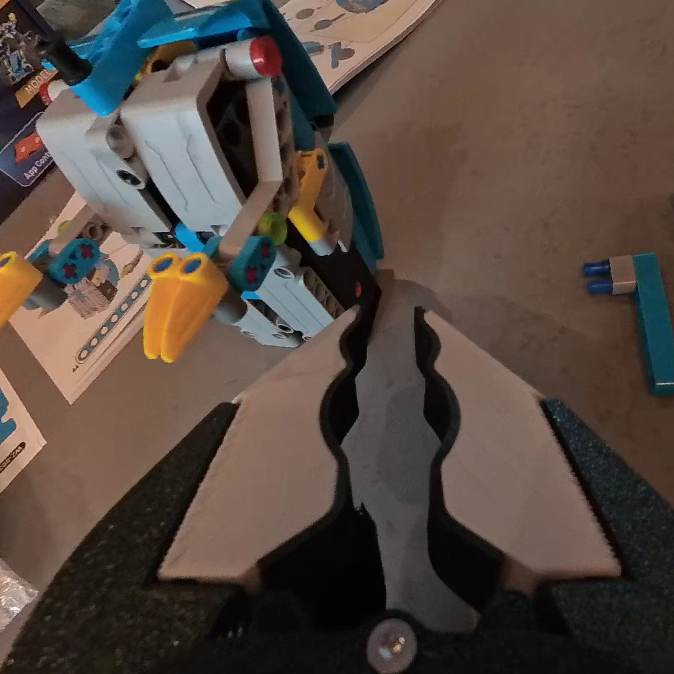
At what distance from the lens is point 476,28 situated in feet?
0.870

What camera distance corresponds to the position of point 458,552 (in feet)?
0.224

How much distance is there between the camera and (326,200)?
5.69 inches

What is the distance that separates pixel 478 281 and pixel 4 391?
268mm

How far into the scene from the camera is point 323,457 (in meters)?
0.081

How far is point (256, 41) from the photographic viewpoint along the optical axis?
11.1 cm

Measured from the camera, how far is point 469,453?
79mm

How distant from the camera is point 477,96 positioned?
238 mm

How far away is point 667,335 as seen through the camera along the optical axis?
0.447 ft

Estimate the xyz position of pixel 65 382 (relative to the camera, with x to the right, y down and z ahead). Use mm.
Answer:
(-141, 25, 263)

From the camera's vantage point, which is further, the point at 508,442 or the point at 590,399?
the point at 590,399

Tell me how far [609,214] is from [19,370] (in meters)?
0.319

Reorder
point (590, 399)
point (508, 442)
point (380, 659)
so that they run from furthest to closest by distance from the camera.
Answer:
point (590, 399)
point (508, 442)
point (380, 659)

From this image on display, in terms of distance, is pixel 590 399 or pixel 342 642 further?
pixel 590 399

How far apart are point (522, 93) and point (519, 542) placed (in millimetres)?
236

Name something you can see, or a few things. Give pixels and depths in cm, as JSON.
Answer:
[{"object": "partly built brick model", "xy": [210, 166], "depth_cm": 11.8}, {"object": "red-tipped pin", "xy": [265, 57], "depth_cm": 11.1}]

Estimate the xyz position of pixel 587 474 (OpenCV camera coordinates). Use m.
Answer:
(0.044, 0.024, 0.072)

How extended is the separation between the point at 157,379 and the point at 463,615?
0.578ft
